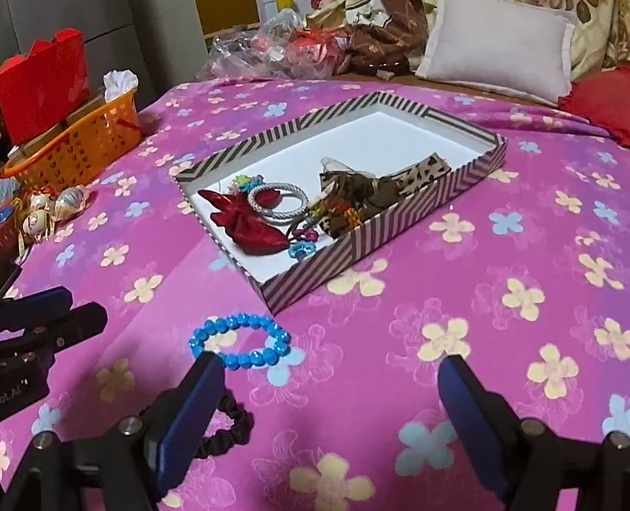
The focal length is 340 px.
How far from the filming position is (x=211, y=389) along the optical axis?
0.10 metres

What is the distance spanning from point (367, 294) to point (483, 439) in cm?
17.7

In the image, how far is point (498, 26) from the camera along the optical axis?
0.62 m

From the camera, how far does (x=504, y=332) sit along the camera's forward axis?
202mm

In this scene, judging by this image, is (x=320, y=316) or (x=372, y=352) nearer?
(x=372, y=352)

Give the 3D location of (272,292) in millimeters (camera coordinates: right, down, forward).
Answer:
(-29, 26, 229)

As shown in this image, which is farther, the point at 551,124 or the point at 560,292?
the point at 551,124

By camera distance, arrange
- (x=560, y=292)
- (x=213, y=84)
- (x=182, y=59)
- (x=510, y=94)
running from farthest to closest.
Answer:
(x=182, y=59)
(x=213, y=84)
(x=510, y=94)
(x=560, y=292)

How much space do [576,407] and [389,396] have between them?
0.13 metres

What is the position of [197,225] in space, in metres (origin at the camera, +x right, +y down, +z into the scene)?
(-0.127, -0.033, 0.346)

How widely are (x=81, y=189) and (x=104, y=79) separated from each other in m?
0.26

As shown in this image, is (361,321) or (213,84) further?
(213,84)

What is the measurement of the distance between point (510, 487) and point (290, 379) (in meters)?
0.17

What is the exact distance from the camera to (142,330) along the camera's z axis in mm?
252

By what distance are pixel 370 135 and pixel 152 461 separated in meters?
0.44

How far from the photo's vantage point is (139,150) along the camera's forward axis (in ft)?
1.88

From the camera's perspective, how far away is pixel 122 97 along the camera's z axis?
0.51 metres

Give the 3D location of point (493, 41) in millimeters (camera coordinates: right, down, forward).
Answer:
(440, -547, 624)

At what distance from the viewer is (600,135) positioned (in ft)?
1.32

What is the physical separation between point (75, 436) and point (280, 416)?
17.4 centimetres

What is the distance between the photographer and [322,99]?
0.56 meters

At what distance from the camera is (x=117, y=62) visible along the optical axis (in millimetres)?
1061

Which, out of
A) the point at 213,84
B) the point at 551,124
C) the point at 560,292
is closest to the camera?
the point at 560,292
